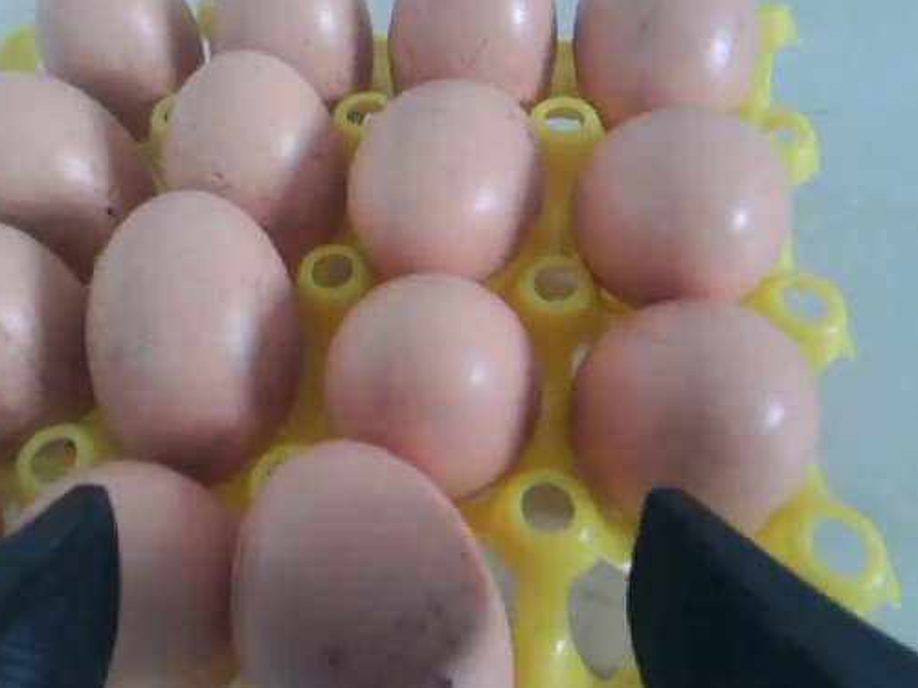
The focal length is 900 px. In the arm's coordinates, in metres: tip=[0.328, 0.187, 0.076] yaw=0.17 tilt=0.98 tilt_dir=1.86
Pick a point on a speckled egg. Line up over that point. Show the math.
Speckled egg: pixel (368, 611)
Where the gripper would land: (395, 585)
Gap right in the image: about -0.005 m
Gap up in the image: about -0.003 m
Image right, in the arm's axes = (cos(yaw), sin(yaw)) = (cos(0.17), sin(0.17)) = (0.986, 0.169)
Image up, in the arm's axes = (-sin(yaw), cos(yaw)) = (-0.169, 0.986)
Move = gap right * image right + gap up * image up = -0.005 * (0.986, 0.169) + (-0.003) * (-0.169, 0.986) = (-0.004, -0.004) m
Target = tip + move = (0.328, 0.187) + (-0.004, -0.004) = (0.324, 0.183) m
Distance to move = sqrt((-0.004)^2 + (-0.004)^2) = 0.006 m
Lined up before the move (within 0.02 m)? 0.006 < 0.02, so yes
